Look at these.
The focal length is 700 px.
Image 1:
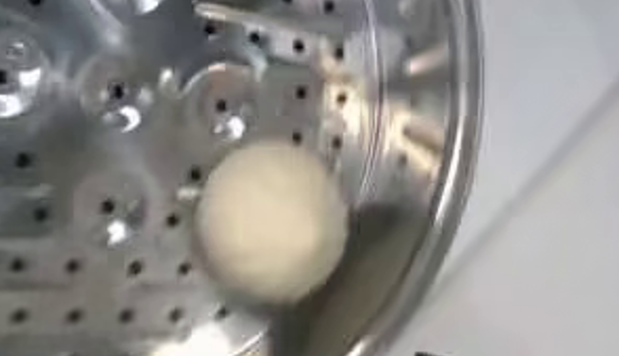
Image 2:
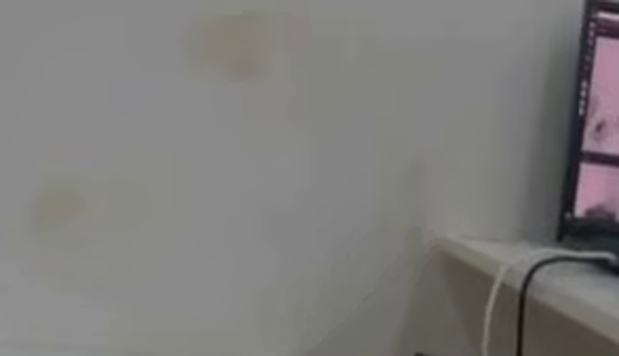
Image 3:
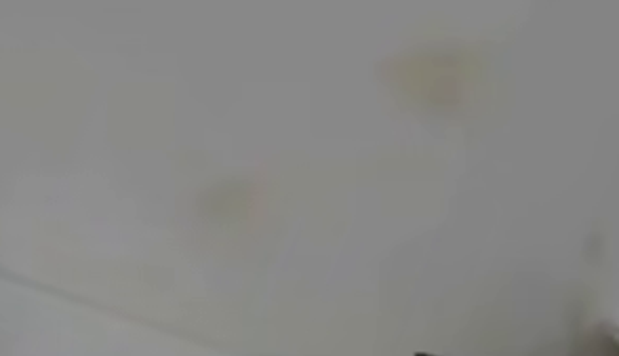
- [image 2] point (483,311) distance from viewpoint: 73.6 centimeters
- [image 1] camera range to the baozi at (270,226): 29.6 centimeters
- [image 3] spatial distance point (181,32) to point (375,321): 33.7 centimeters
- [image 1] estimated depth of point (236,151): 31.8 centimeters
